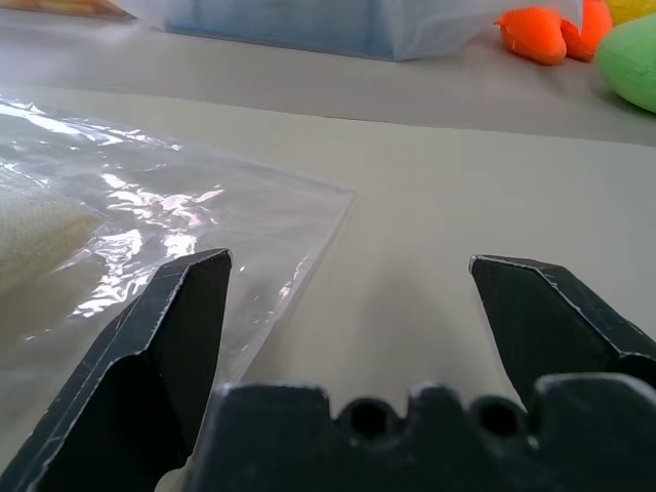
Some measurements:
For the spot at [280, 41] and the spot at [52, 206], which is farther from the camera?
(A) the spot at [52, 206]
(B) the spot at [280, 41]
(B)
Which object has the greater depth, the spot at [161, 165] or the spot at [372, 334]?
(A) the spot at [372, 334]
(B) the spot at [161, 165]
(B)
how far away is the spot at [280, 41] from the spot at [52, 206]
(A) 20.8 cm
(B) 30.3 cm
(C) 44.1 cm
(A)
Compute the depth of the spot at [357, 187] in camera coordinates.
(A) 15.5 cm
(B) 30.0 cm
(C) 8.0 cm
(A)
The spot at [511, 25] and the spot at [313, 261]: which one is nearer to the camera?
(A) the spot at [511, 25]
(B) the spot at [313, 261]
(B)
